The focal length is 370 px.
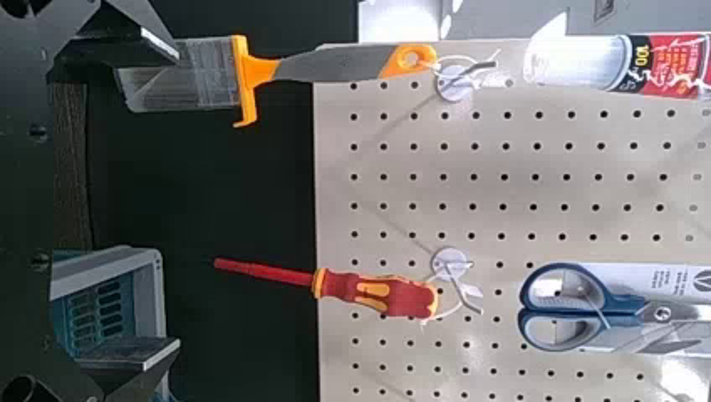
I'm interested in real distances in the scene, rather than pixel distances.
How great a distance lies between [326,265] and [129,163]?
0.240 metres

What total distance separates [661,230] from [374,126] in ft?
0.949

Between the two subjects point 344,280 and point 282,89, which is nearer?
point 344,280

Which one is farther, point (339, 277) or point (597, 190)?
point (597, 190)

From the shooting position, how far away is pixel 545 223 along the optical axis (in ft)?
1.146

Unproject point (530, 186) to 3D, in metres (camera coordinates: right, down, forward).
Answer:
(0.165, -0.018, 0.346)

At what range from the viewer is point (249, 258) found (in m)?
0.398

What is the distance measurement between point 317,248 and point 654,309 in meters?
0.282

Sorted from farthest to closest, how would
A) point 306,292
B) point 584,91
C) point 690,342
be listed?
point 306,292 → point 584,91 → point 690,342

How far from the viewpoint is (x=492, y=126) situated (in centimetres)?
34.1

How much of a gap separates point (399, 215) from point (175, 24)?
0.298m

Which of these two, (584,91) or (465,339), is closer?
(584,91)

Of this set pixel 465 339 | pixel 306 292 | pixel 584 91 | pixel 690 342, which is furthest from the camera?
pixel 306 292

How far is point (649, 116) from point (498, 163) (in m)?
0.139

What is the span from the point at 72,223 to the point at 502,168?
46.2 centimetres

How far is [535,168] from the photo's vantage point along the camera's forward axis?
1.125 feet

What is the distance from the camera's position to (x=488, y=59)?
329 mm

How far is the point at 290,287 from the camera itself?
39.8 centimetres

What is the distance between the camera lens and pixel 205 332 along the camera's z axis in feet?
1.361

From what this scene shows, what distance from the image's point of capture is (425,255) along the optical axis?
0.363 metres

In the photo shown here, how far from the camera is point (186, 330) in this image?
416mm

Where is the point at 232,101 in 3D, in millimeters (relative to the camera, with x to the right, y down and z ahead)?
(-94, -78, 271)

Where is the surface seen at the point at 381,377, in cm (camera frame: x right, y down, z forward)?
(2.5, 18.4, 38.6)
